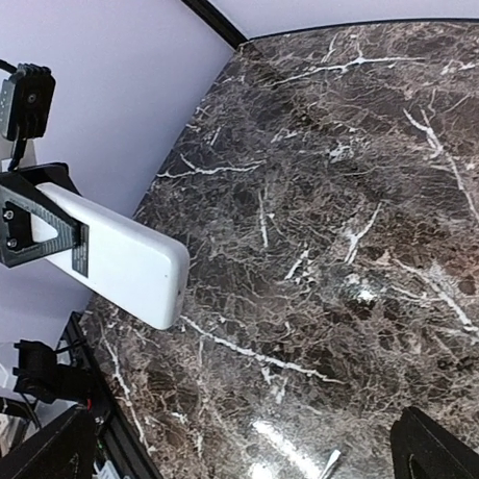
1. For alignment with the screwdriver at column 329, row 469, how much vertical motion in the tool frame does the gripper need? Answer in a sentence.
You need 20.4 cm down.
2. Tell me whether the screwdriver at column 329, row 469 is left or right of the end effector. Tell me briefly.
Easy: right.
